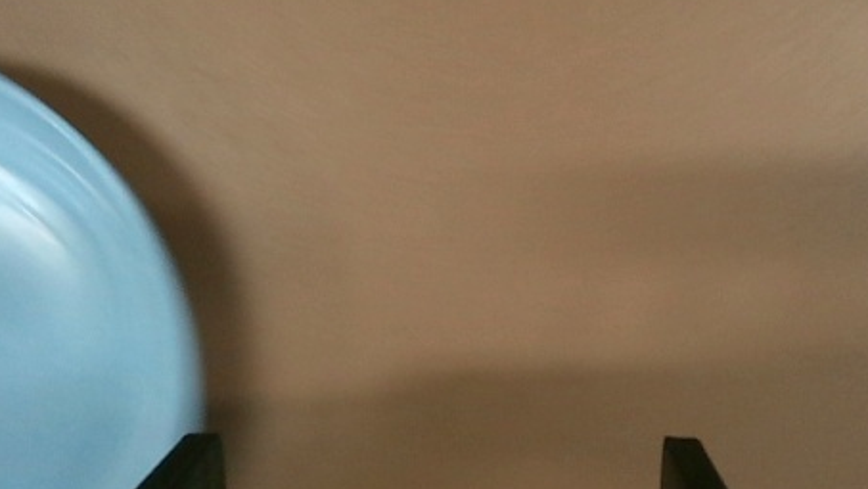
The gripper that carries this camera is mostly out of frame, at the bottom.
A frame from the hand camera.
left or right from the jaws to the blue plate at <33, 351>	left
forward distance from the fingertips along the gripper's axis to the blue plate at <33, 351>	7.3 cm
